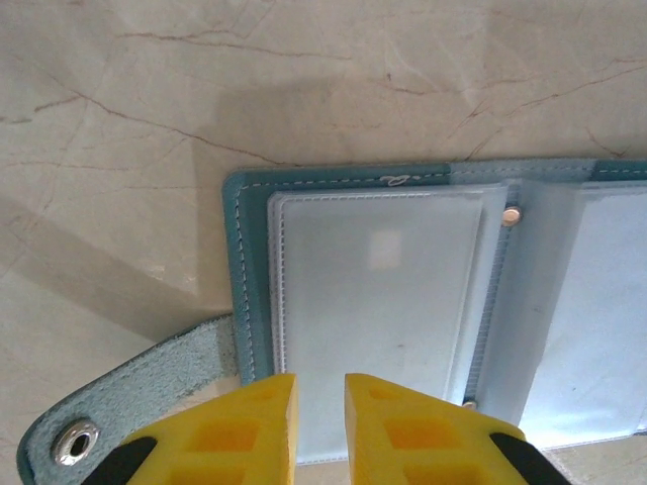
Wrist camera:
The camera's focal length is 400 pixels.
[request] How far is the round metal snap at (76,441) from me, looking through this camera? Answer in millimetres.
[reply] That's 86 mm.
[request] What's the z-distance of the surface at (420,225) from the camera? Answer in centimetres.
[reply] Roughly 10.1 cm.
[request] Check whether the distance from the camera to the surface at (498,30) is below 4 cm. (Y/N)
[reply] N
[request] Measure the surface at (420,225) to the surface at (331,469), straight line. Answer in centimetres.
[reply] Straight line: 10.4 cm.
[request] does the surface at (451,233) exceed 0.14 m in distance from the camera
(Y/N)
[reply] N
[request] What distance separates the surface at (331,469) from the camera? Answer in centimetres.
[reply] Around 14.9 cm.
